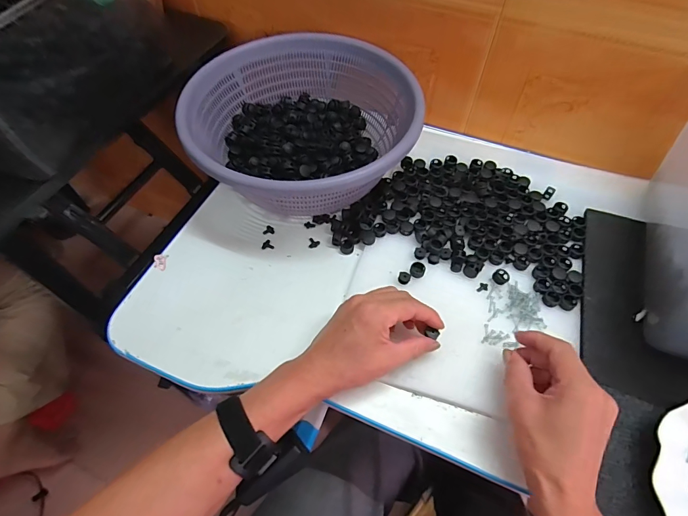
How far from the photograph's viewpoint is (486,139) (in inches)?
23.53

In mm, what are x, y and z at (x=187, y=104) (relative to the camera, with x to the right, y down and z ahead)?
(-190, -187, 477)

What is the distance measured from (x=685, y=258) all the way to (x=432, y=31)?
0.389 m

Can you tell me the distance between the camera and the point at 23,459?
2.759 feet

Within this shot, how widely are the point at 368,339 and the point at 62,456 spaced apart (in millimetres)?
966

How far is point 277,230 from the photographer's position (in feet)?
1.664

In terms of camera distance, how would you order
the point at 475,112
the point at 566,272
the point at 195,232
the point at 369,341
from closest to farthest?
1. the point at 369,341
2. the point at 566,272
3. the point at 195,232
4. the point at 475,112

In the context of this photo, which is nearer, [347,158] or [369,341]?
[369,341]

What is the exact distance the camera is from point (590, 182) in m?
0.527

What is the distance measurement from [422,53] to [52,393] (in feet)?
3.337

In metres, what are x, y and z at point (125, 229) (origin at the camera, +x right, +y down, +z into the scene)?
(-0.740, -0.097, 1.327)

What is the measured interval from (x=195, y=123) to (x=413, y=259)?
0.318 meters

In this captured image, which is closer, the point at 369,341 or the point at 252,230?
the point at 369,341

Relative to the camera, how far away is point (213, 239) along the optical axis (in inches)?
19.43

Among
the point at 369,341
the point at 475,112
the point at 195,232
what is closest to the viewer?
the point at 369,341

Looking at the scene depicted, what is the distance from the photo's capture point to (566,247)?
1.546 feet

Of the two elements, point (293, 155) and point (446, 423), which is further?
point (293, 155)

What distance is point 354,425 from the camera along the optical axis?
1.688 ft

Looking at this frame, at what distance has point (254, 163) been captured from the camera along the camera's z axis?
0.531 metres

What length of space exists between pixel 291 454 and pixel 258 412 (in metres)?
0.061

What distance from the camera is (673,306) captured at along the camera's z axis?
1.195 feet

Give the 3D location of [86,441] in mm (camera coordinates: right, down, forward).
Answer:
(-674, 481, 1030)

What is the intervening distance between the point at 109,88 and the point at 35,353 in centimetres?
63.3
